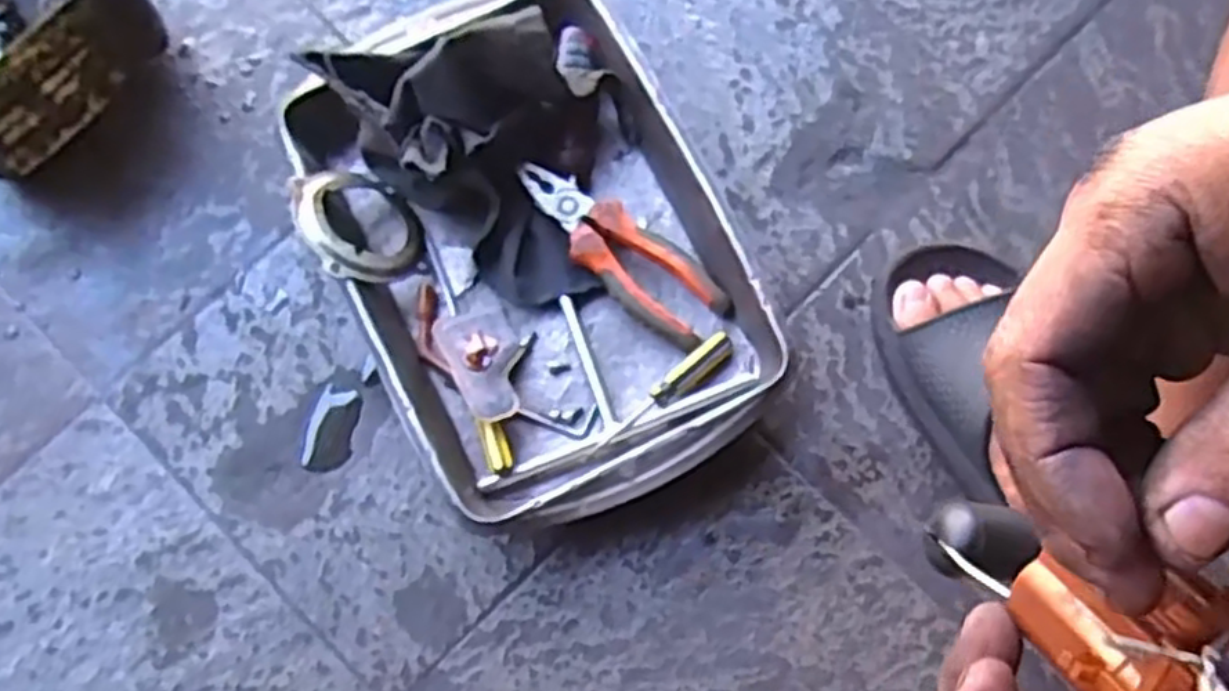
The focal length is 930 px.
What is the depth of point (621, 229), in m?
0.624
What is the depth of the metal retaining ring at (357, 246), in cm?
62.7
